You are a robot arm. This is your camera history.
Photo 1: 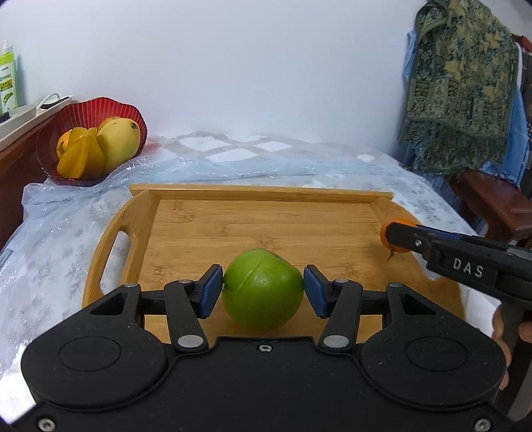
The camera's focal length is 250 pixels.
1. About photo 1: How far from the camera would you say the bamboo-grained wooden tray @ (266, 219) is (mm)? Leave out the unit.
300
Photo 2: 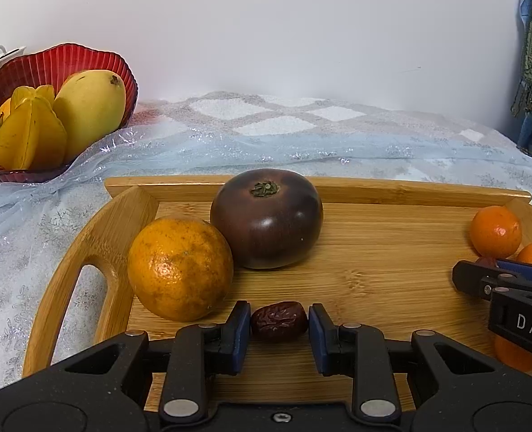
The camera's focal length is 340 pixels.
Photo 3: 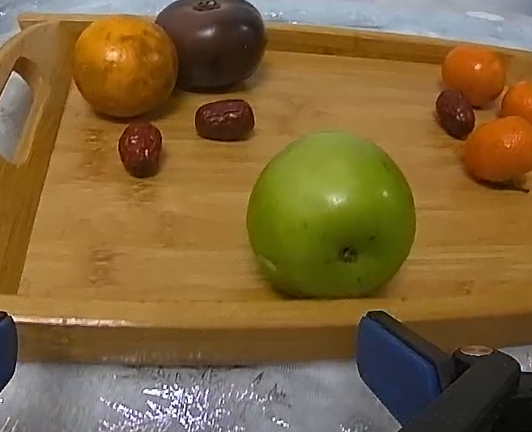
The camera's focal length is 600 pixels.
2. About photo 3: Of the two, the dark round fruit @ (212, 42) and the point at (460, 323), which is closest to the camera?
point at (460, 323)
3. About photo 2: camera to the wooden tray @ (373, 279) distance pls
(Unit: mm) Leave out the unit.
198
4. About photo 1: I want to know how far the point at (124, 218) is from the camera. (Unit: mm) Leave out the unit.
233
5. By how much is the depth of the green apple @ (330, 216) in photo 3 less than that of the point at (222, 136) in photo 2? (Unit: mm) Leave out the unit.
131
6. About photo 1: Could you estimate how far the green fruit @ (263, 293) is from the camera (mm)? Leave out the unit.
132
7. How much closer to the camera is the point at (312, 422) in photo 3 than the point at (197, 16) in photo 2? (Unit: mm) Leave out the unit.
265
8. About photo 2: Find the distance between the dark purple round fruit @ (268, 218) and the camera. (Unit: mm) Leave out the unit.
178
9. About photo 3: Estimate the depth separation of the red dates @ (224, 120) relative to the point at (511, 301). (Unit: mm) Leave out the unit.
82
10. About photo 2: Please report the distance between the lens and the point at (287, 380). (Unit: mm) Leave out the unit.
149
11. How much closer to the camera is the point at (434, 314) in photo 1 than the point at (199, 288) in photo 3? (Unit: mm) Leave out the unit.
152
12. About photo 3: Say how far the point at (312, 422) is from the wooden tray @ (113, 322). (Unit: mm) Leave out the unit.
73
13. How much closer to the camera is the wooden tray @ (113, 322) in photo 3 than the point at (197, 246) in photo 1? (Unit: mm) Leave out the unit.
75
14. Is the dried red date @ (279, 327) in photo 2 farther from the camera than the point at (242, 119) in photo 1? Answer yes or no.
No.
